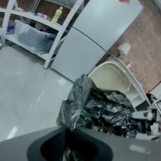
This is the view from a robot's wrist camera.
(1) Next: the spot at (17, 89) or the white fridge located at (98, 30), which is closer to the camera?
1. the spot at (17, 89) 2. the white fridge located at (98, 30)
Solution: 1. the spot at (17, 89)
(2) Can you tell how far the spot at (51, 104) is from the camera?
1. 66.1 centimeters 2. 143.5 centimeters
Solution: 1. 66.1 centimeters
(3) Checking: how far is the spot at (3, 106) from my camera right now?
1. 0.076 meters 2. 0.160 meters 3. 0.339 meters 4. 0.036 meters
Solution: 3. 0.339 meters
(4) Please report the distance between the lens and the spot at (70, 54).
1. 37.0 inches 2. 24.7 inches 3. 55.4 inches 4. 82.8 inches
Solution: 1. 37.0 inches
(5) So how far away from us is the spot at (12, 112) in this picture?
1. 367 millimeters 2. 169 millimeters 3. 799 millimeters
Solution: 1. 367 millimeters
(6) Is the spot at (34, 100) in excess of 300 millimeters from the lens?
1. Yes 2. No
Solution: 1. Yes
